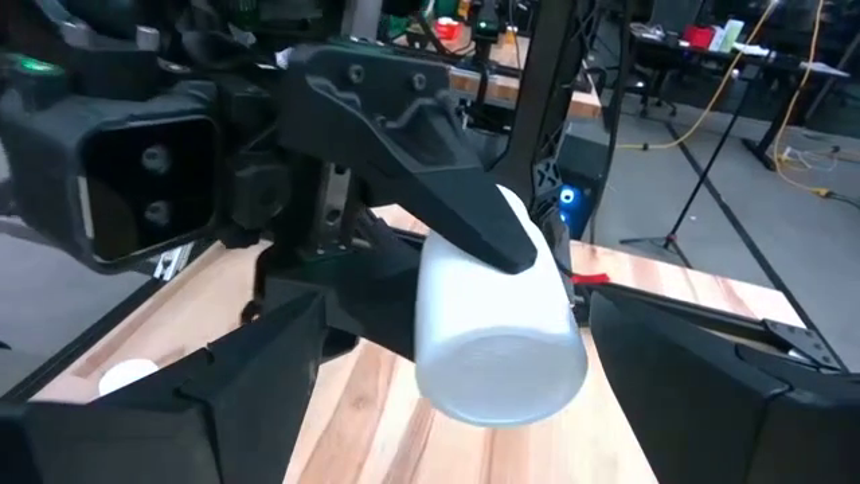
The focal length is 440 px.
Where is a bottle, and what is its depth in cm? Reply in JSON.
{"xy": [500, 350], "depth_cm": 9.4}
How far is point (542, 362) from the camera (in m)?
0.095
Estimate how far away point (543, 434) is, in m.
0.393
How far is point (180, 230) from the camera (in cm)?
13.9
